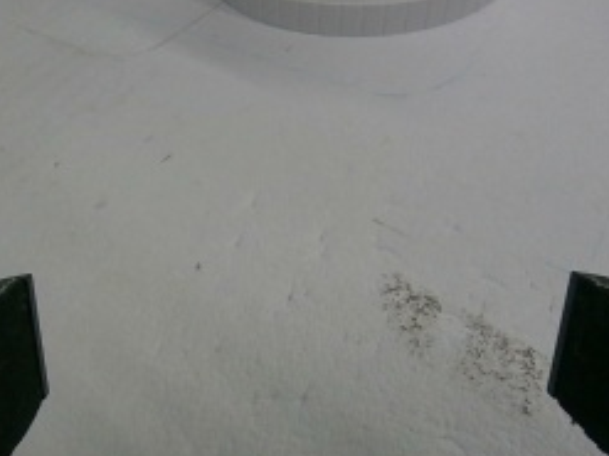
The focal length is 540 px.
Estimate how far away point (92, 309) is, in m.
0.169
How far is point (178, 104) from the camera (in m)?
0.229
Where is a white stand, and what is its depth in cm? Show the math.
Position in the image: (314, 6)
Edges: (235, 7), (479, 7)
Span in pixels = 479 − 235 = 244 px
True span ≈ 11.8 cm
Depth = focal length × true span / span in pixels = 540 × 11.8 / 244 = 26.1 cm
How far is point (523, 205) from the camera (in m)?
0.182
